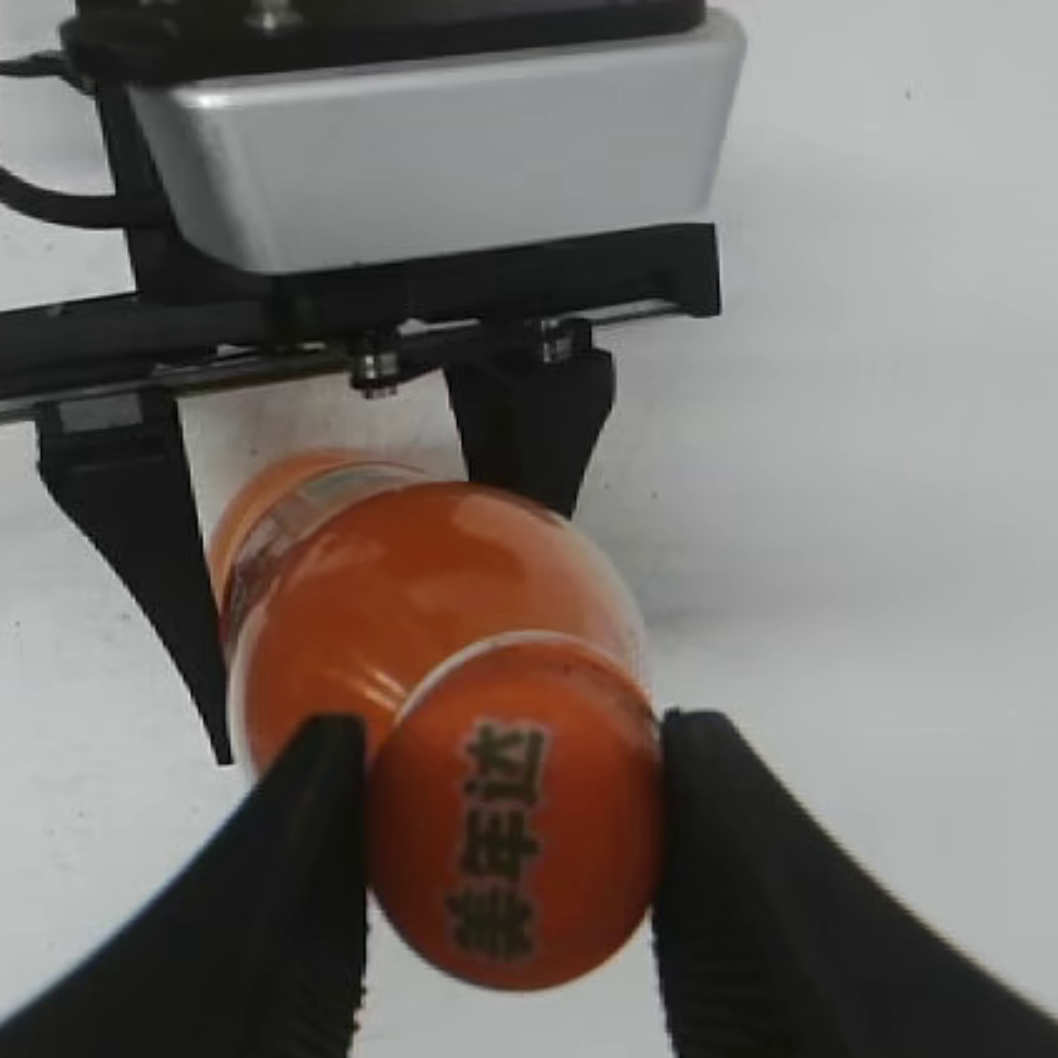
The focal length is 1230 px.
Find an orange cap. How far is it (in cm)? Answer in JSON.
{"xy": [515, 801], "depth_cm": 10.8}
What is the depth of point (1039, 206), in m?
0.390
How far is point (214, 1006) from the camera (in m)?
0.073
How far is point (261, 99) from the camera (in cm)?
13.7
